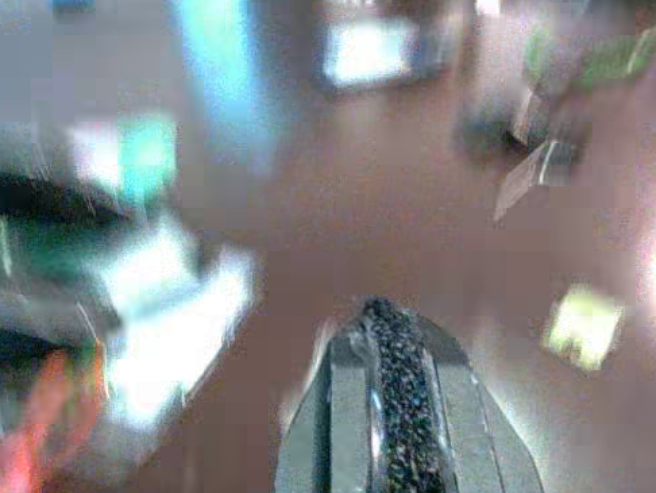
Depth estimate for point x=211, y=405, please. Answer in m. ~0.204 metres
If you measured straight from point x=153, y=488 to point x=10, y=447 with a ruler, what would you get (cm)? ~5.6 centimetres
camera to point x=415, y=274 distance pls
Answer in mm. ~273 millimetres
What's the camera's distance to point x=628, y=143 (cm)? ~37.9 centimetres
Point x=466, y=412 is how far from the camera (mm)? ~77 millimetres
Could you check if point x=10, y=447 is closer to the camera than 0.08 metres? No
